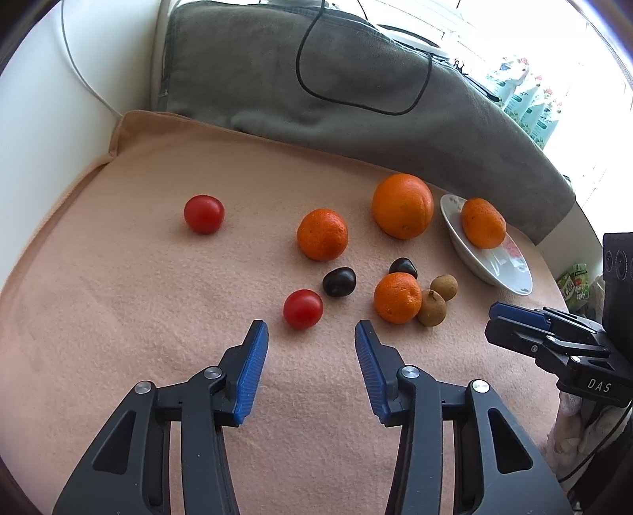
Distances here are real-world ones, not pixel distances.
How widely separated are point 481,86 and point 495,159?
13.5cm

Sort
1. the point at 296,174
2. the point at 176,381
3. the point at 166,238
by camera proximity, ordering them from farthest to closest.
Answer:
the point at 296,174
the point at 166,238
the point at 176,381

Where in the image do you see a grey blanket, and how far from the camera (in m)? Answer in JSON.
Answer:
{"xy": [357, 91], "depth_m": 0.234}

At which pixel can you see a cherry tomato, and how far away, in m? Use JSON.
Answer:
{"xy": [302, 308], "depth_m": 0.143}

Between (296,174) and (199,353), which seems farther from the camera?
(296,174)

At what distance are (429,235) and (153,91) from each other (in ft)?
1.37

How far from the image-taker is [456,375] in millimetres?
152

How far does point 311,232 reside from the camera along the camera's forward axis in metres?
0.18

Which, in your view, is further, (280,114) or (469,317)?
(280,114)

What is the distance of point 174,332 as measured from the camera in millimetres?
122

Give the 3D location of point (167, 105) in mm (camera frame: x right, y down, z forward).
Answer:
(-191, -209, 230)

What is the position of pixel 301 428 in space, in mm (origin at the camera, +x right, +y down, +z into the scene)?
(-6, 89, 109)

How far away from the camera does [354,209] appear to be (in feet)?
0.83

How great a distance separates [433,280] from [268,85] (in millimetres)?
292

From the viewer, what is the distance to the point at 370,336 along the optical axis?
102mm

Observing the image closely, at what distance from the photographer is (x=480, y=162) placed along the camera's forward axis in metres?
0.29

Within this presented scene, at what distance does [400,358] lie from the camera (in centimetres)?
8.6

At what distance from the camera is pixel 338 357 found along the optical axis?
0.14 m

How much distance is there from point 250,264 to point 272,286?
24 millimetres
